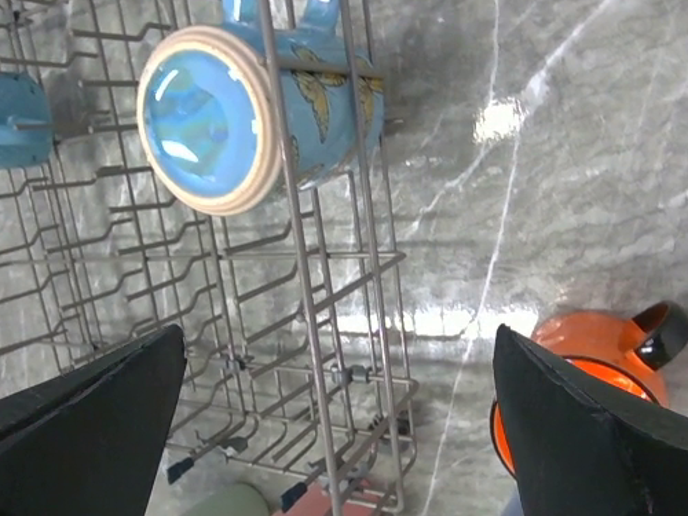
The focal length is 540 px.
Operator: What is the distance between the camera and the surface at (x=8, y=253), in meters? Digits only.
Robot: 0.630
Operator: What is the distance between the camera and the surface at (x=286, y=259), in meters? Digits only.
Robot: 0.442
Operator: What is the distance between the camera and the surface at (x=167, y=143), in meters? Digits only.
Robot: 0.251
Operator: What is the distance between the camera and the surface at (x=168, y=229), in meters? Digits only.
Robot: 0.497
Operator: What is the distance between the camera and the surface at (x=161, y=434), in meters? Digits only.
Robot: 0.134
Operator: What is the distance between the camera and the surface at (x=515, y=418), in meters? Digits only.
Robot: 0.125
